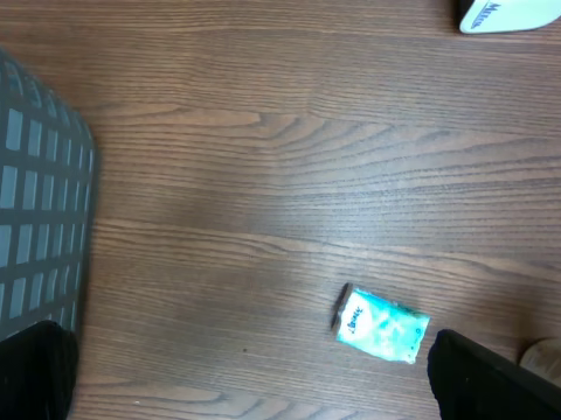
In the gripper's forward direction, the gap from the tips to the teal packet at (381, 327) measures 19.1 centimeters.
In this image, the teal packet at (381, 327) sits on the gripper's right.
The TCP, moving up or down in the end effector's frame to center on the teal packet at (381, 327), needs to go 17.3 centimeters down.
